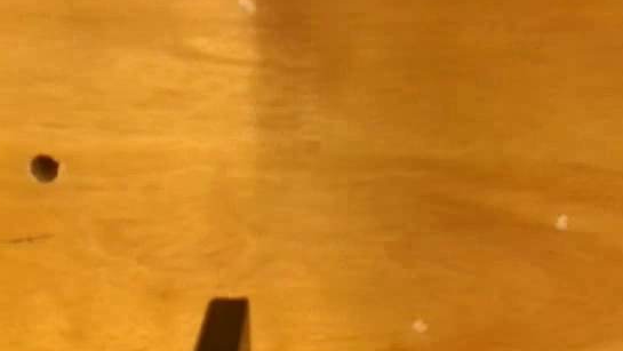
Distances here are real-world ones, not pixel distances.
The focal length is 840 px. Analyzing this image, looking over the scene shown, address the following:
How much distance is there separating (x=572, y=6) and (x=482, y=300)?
101 mm

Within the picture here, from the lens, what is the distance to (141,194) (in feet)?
0.95

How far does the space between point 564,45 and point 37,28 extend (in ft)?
0.55

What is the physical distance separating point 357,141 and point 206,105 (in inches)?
2.01

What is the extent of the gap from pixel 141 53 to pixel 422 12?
0.09 m

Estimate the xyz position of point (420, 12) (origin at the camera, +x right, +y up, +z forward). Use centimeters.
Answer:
(3.4, 5.0, 26.7)

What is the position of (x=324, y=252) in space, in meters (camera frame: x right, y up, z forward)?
(0.004, -0.027, 0.291)

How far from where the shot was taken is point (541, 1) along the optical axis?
263 millimetres

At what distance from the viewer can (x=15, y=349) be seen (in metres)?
0.30

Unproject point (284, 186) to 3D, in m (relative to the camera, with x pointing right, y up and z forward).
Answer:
(-0.009, -0.004, 0.287)

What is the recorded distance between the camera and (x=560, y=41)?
266mm

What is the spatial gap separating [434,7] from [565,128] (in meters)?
0.06

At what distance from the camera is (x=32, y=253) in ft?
0.97

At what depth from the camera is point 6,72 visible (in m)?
0.28

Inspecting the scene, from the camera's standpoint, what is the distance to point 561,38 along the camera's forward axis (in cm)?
26.6

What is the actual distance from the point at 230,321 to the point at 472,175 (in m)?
0.15

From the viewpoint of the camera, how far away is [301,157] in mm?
283

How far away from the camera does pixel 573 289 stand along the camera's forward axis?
285mm
